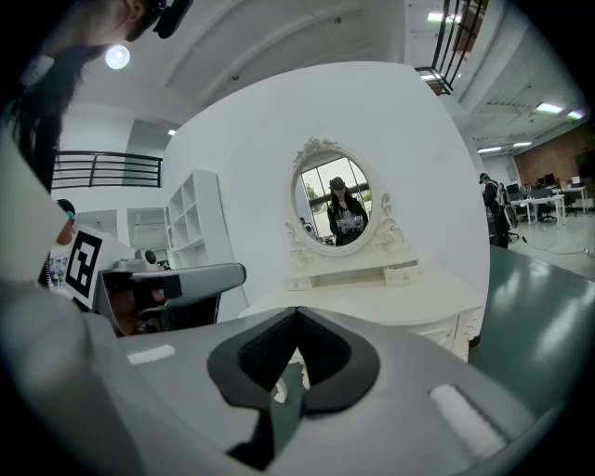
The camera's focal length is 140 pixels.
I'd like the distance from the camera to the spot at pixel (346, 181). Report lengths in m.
0.752 meters.

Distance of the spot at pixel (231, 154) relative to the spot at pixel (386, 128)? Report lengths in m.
I get 1.272 meters.

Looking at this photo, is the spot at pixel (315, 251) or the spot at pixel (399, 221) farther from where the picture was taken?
The spot at pixel (315, 251) is the farther one.

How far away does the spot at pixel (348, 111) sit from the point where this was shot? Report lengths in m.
It's 0.653 meters away.

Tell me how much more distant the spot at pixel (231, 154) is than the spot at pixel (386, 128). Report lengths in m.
That's about 0.567 meters.

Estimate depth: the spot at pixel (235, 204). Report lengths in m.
The camera is 1.183 meters from the spot at pixel (235, 204).

